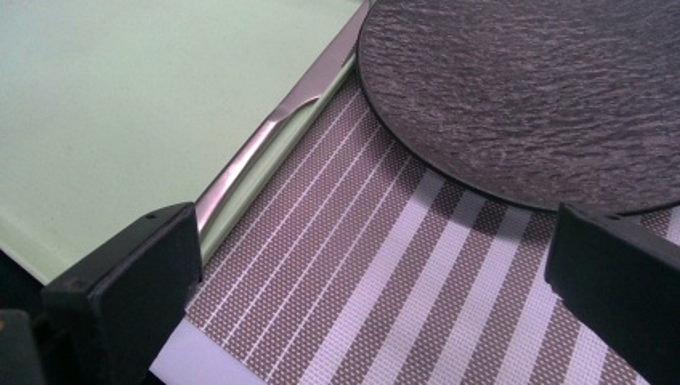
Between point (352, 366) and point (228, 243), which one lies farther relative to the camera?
point (228, 243)

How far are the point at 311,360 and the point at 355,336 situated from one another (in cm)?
2.1

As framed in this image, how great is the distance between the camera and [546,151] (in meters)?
0.182

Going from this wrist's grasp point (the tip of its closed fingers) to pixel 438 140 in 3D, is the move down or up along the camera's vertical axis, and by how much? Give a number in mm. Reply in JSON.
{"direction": "up", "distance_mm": 34}

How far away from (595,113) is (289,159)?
0.572 ft

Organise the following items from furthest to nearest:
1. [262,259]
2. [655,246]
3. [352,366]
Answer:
1. [262,259]
2. [352,366]
3. [655,246]

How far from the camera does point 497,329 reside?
15.3 centimetres

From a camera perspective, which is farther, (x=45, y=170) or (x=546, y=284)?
(x=45, y=170)

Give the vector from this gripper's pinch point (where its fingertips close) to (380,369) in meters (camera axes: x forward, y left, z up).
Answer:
(0.036, -0.009, -0.069)

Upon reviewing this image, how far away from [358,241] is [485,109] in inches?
4.14

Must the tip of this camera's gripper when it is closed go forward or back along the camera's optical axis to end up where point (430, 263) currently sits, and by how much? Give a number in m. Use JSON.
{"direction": "forward", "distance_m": 0.056}

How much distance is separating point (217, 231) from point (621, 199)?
19.5 cm

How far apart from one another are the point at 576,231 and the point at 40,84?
330 mm

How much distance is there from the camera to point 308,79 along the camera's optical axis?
0.226m

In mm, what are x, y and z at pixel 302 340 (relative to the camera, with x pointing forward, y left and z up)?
(156, 17, -67)

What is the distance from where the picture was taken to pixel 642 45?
0.211 meters

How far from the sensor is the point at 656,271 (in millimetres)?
63

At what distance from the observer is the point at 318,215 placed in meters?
0.185

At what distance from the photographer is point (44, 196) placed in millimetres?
201

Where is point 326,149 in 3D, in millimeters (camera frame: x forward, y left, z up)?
(204, 8, 25)

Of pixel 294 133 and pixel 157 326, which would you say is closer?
pixel 157 326

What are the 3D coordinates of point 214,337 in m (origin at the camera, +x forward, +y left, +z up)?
(0.159, 0.057, -0.067)

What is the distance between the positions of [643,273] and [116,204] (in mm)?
225

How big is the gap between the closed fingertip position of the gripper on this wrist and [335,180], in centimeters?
8.3

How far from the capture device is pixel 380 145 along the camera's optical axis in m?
0.203

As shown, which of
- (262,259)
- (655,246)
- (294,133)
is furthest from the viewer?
(294,133)

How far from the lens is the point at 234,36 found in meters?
0.257
